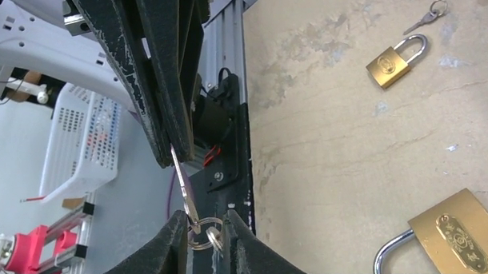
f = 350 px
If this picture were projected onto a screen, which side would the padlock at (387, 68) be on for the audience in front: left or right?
right

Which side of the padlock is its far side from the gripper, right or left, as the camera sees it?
right

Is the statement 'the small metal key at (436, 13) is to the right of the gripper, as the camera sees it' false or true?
true

